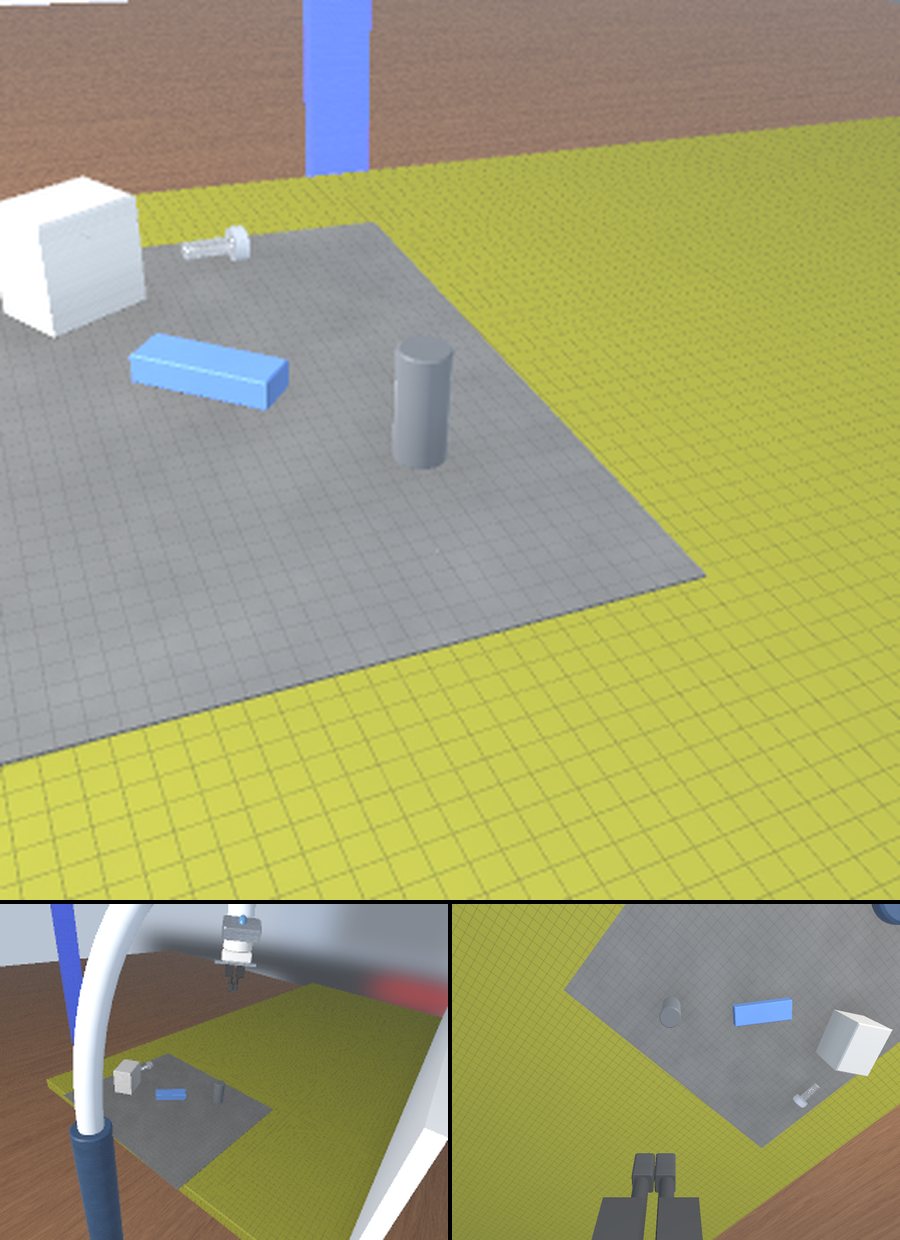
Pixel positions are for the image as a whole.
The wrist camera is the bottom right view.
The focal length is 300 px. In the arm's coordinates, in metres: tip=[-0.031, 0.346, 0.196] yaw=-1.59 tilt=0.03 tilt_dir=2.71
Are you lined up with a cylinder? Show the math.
Cylinder: pixel (670, 1012)
Spot straight below the gripper: (668, 1027)
Error right in the picture ≈ 0.003 m
Error up in the picture ≈ 0.019 m
Picture right, in the arm's axes = (cos(yaw), sin(yaw)) = (cos(-1.59), sin(-1.59)) = (-0.019, -1.000)
Picture up, in the arm's axes = (-sin(yaw), cos(yaw)) = (1.000, -0.019)
Move = error right · picture right + error up · picture up = 0.003 · (-0.019, -1.000) + 0.019 · (1.000, -0.019) = (0.019, -0.003) m
New position = tip + move = (-0.031, 0.346) + (0.019, -0.003) = (-0.012, 0.343) m
Length of the move = √(0.019² + (-0.003)²) = 0.019 m
Lined up (within 0.02 m)? 0.019 < 0.02, so yes
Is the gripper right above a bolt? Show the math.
Bolt: pixel (805, 1096)
Spot straight below the gripper: (668, 1027)
Error right in the picture ≈ 0.220 m
Error up in the picture ≈ -0.127 m
Picture right, in the arm's axes = (cos(yaw), sin(yaw)) = (cos(-1.59), sin(-1.59)) = (-0.019, -1.000)
Picture up, in the arm's axes = (-sin(yaw), cos(yaw)) = (1.000, -0.019)
Move = error right · picture right + error up · picture up = 0.220 · (-0.019, -1.000) + (-0.127) · (1.000, -0.019) = (-0.131, -0.218) m
New position = tip + move = (-0.031, 0.346) + (-0.131, -0.218) = (-0.162, 0.128) m
Length of the move = √((-0.131)² + (-0.218)²) = 0.254 m
Lined up (within 0.02 m)? 0.254 ≥ 0.02, so no
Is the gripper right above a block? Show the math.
Block: pixel (762, 1012)
Spot straight below the gripper: (668, 1027)
Error right in the picture ≈ 0.132 m
Error up in the picture ≈ 0.010 m
Picture right, in the arm's axes = (cos(yaw), sin(yaw)) = (cos(-1.59), sin(-1.59)) = (-0.019, -1.000)
Picture up, in the arm's axes = (-sin(yaw), cos(yaw)) = (1.000, -0.019)
Move = error right · picture right + error up · picture up = 0.132 · (-0.019, -1.000) + 0.010 · (1.000, -0.019) = (0.007, -0.132) m
New position = tip + move = (-0.031, 0.346) + (0.007, -0.132) = (-0.024, 0.214) m
Length of the move = √(0.007² + (-0.132)²) = 0.132 m
Lined up (within 0.02 m)? 0.132 ≥ 0.02, so no
